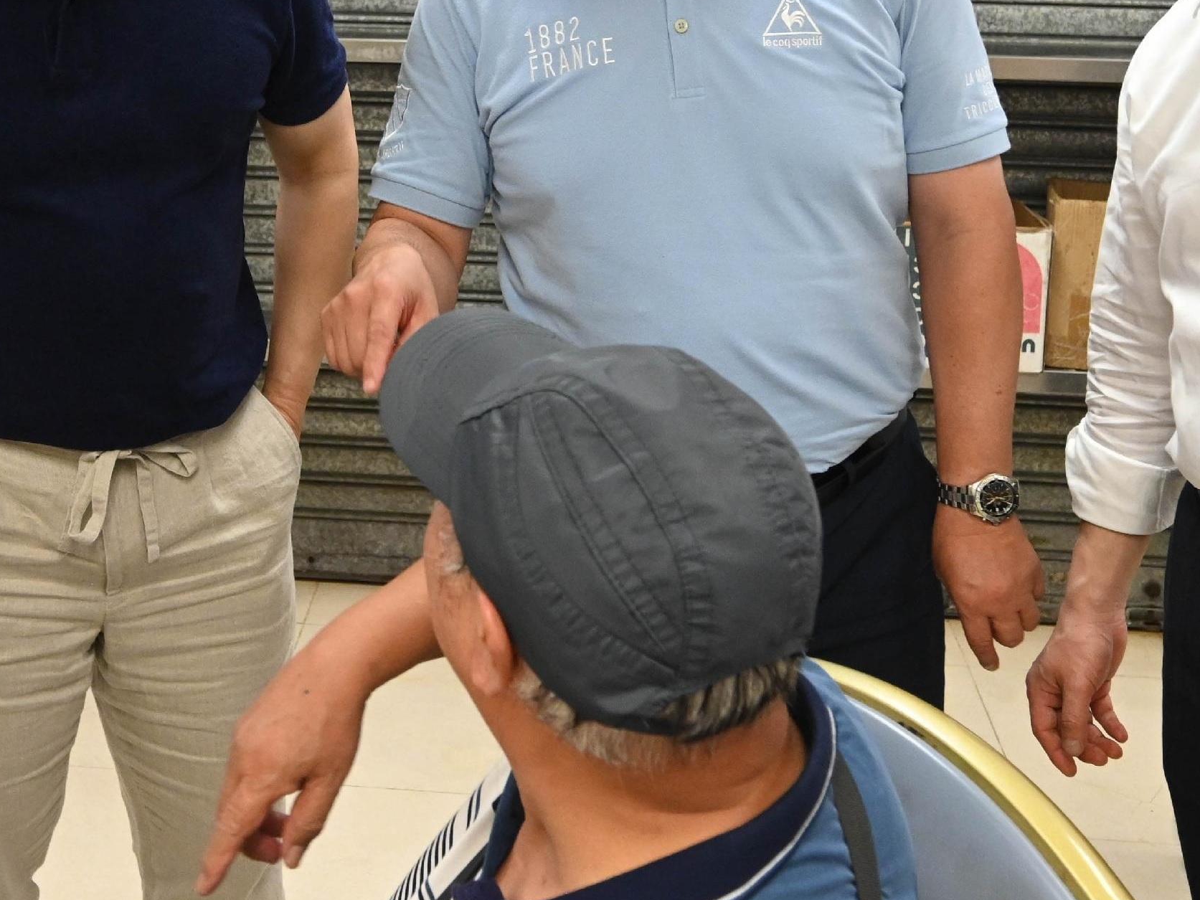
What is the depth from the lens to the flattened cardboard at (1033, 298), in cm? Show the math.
Edges: (1033, 211), (1037, 373)
Real size across the line of sight ≈ 32.5 cm
Size in pixels = √((1037 - 1033)² + (373 - 211)²) = 162 px
Focal length ≈ 2200 px
Distance = focal length × real size / size in pixels = 2200 × 32.5 / 162 = 441.4 cm
